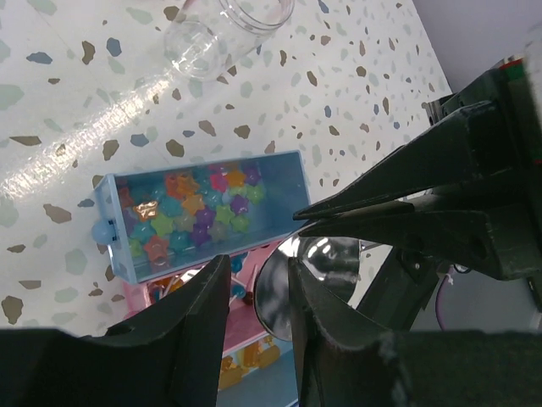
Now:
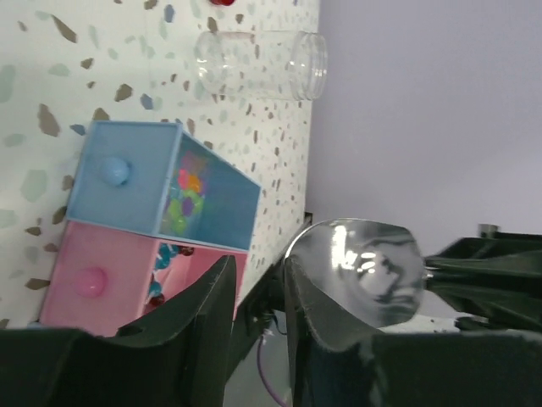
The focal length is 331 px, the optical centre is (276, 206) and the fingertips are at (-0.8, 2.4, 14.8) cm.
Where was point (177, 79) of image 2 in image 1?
[161, 97]
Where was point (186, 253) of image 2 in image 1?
[262, 246]
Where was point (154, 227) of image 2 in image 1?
[130, 276]
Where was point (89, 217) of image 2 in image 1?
[118, 271]
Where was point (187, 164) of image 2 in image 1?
[214, 168]
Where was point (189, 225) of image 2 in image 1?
[252, 220]
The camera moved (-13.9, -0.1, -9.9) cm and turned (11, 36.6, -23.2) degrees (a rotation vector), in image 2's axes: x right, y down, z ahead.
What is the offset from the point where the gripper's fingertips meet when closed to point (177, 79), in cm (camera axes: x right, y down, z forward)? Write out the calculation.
Match in image 1: (161, 97)
Lens distortion: small
Without the rotation = (161, 97) rotated by (-11, -36.6, 23.2) degrees = (-86, 19)
Disparity in x = -86 - 177 = -263 px
Pixels from centre = -86 - 276 = -362 px
Depth = (focal length · move right - pixels from centre · move ahead) / disparity = (331 · (-13.9) - (-362) · (-9.9)) / (-263) = (-4600.9 - 3583.8) / (-263) = -8184.7 / (-263) = 31.1 cm
Right of the camera = (x - centre x) · depth / focal length = (177 - 276) · 31.1 / 331 = -9.3 cm
Down from the camera = (y - centre y) · depth / focal length = (79 - 206) · 31.1 / 331 = -11.9 cm
Offset = (right, down, depth) - fingertips = (-9.3, -11.9, 31.1) - (-0.8, 2.4, 14.8) = (-8.5, -14.3, 16.3) cm
Between the fingers? no
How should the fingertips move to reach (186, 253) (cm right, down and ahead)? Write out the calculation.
Match in image 1: (262, 246)
Lens distortion: small
Without the rotation = (262, 246) rotated by (-11, -36.6, 23.2) degrees = (-33, 270)
Disparity in x = -33 - 186 = -219 px
Pixels from centre = -33 - 276 = -309 px
Depth = (focal length · move right - pixels from centre · move ahead) / disparity = (331 · (-13.9) - (-309) · (-9.9)) / (-219) = (-4600.9 - 3059.1) / (-219) = -7660 / (-219) = 35.0 cm
Right of the camera = (x - centre x) · depth / focal length = (186 - 276) · 35.0 / 331 = -9.5 cm
Down from the camera = (y - centre y) · depth / focal length = (253 - 206) · 35.0 / 331 = 5.0 cm
Offset = (right, down, depth) - fingertips = (-9.5, 5.0, 35.0) - (-0.8, 2.4, 14.8) = (-8.7, 2.6, 20.2) cm
Between the fingers? no
